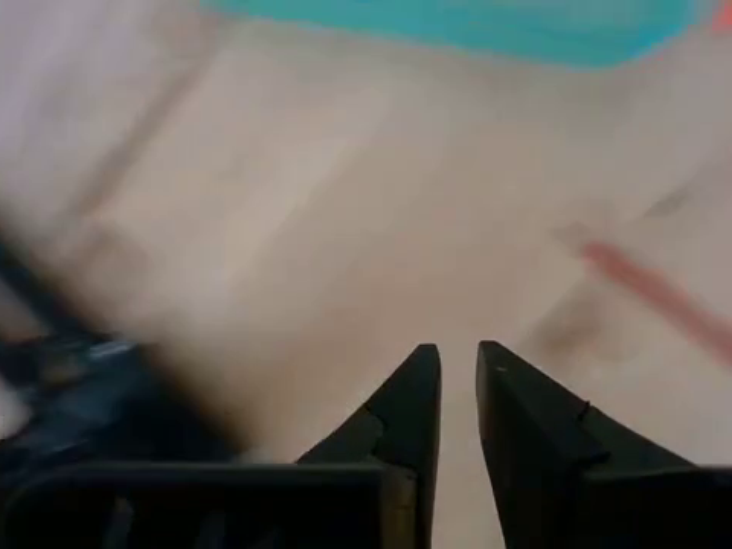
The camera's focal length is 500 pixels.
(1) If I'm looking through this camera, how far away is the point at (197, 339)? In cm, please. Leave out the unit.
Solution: 32.5
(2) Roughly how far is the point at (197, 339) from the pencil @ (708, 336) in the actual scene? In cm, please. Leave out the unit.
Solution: 29.9
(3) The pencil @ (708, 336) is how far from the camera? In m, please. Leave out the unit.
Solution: 0.246
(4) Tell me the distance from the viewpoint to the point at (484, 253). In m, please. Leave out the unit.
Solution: 0.270
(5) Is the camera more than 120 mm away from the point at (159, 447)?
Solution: Yes.
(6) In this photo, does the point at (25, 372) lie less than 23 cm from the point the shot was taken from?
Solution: No.
